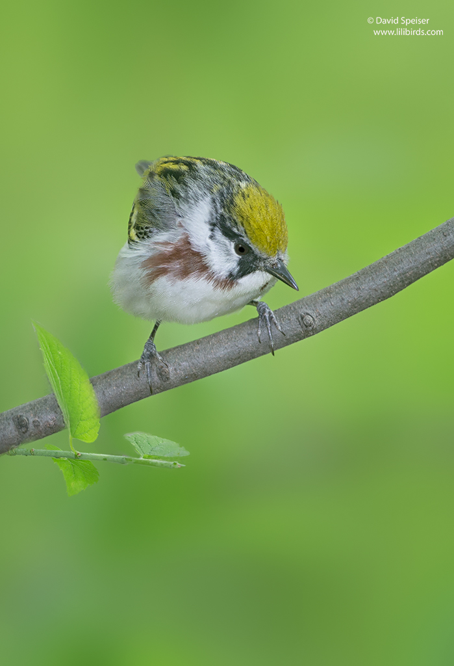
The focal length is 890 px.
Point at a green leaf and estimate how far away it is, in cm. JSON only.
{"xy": [70, 387], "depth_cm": 27.5}
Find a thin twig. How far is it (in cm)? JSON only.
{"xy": [95, 458], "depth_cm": 26.6}
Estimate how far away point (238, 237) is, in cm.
38.1
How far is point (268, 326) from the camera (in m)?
0.36
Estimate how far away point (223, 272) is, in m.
0.39
